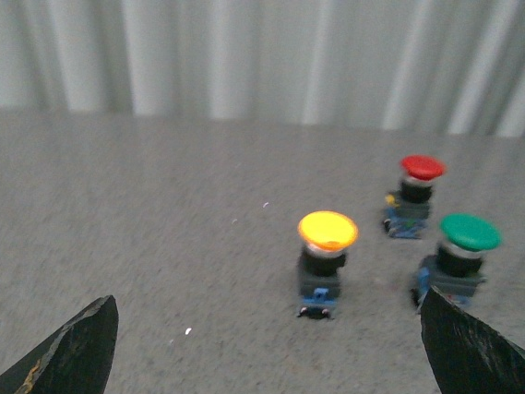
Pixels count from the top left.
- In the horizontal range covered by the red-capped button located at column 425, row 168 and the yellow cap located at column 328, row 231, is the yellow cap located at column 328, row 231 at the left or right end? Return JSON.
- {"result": "left"}
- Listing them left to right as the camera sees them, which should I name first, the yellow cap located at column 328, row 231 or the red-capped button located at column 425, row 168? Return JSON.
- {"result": "the yellow cap"}
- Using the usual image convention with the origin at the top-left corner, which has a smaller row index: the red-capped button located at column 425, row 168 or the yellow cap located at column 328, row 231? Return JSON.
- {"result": "the red-capped button"}
